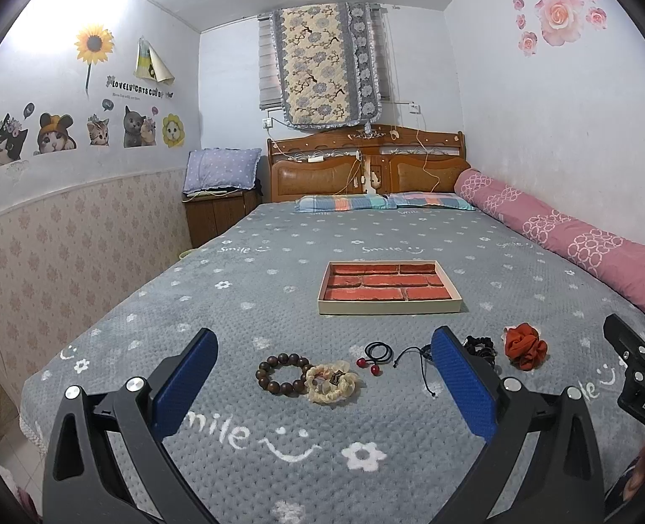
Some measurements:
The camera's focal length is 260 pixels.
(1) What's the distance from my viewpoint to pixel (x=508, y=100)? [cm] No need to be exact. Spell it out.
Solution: One hundred sixteen centimetres
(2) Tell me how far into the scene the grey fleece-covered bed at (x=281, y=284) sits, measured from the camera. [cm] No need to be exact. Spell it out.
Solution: Seventy-three centimetres
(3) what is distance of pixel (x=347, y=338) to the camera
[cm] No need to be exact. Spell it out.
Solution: Forty-nine centimetres
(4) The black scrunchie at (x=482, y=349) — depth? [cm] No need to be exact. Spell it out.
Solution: Thirty-nine centimetres
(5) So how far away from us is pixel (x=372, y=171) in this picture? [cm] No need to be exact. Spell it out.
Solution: Two hundred six centimetres
